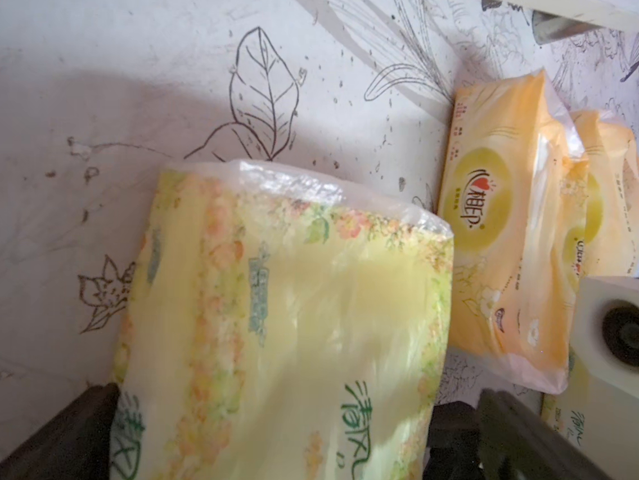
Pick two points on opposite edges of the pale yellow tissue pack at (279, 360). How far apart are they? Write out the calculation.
Real span ~ 9.2 cm
Endpoints: (118, 344), (440, 376)
Span in the image = sqrt((440 - 118)**2 + (376 - 344)**2) = 324 px
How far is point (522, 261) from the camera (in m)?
0.180
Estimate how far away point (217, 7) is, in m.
0.121
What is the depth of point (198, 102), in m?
0.117
